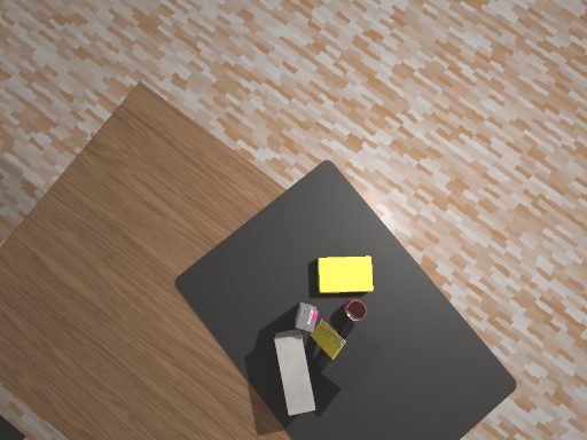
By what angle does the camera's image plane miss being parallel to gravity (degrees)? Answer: 84 degrees
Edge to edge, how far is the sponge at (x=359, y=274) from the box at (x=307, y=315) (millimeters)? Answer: 31 millimeters
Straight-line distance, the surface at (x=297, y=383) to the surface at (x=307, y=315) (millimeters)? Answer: 131 millimeters
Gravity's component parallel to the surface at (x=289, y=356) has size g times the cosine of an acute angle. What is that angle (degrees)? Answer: 90 degrees
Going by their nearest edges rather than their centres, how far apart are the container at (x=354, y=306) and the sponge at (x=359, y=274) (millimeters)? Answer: 16 millimeters
